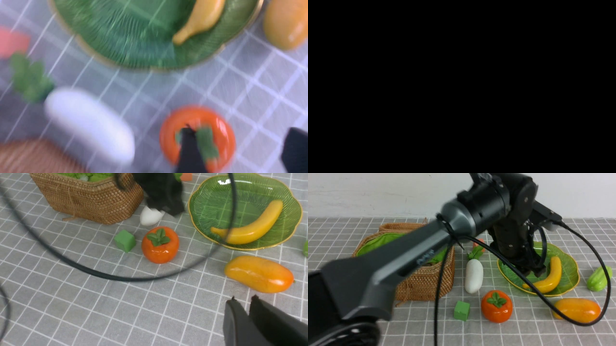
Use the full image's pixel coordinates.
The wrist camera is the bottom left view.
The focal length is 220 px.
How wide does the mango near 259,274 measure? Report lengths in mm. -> 61
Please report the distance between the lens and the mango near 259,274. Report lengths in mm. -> 402
